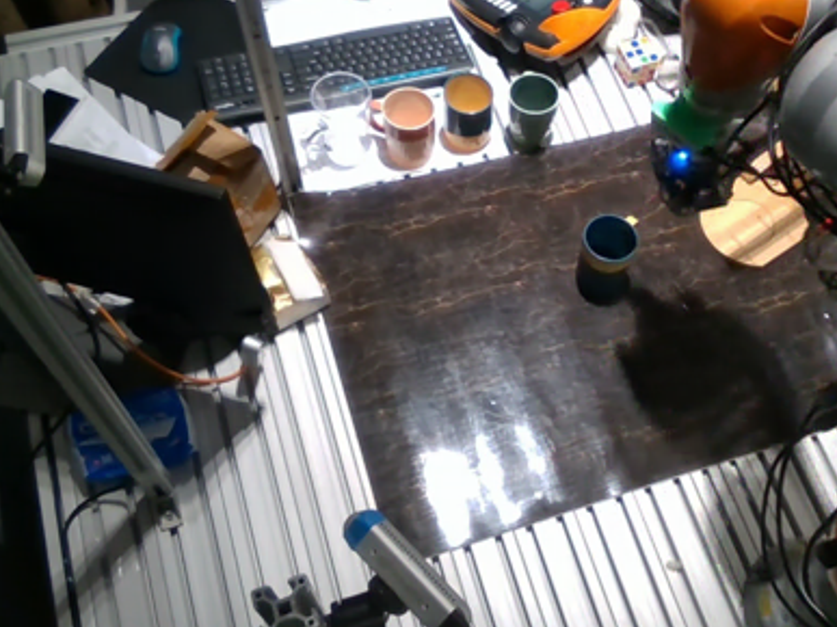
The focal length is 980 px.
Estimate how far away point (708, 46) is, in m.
0.994
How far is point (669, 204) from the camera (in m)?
1.336
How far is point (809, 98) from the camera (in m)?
0.868
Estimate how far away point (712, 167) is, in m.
1.207
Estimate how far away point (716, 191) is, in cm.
125.0
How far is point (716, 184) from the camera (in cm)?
124.9
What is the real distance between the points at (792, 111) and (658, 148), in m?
0.407
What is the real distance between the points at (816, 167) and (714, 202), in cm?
37.6
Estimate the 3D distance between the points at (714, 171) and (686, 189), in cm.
6.1
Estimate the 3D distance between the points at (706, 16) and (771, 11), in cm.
6.4
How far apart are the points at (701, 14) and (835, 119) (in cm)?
21.3
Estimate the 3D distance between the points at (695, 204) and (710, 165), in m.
0.097
